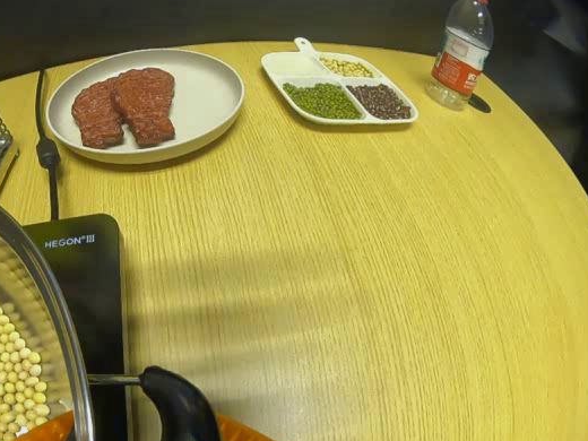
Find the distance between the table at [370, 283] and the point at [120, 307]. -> Roughly 7.3 inches.
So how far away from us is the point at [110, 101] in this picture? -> Roughly 12.8 inches.
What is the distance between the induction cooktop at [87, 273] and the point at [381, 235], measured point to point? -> They're about 9.1 inches apart.
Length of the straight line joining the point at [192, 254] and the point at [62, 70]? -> Just about 15.2 inches.
